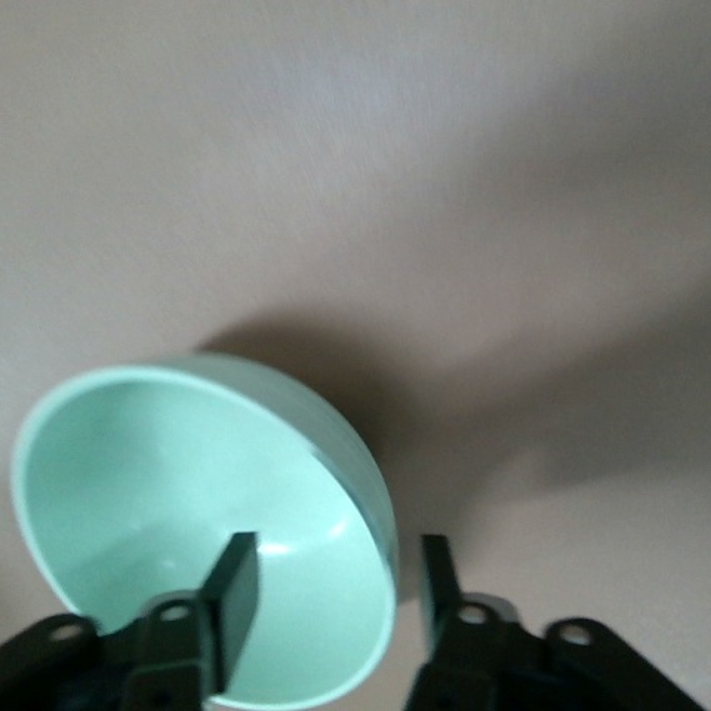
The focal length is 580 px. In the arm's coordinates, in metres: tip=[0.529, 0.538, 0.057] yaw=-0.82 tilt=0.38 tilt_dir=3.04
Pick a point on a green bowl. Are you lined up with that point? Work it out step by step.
Green bowl: at (144, 462)
Spot straight below the gripper: (383, 484)
Gap right in the image ≈ -0.093 m
Gap up in the image ≈ 0.000 m
Image right, in the arm's axes = (cos(yaw), sin(yaw)) = (cos(-0.82), sin(-0.82)) = (0.682, -0.731)
Image up, in the arm's axes = (-sin(yaw), cos(yaw)) = (0.731, 0.682)
Move = gap right × image right + gap up × image up = -0.093 × (0.682, -0.731) + 0.000 × (0.731, 0.682) = (-0.063, 0.068) m
Goal = tip + move = (0.529, 0.538) + (-0.063, 0.068) = (0.466, 0.606) m
Length of the move = √((-0.063)² + 0.068²) = 0.093 m
Lined up (within 0.02 m)? 0.093 ≥ 0.02, so no
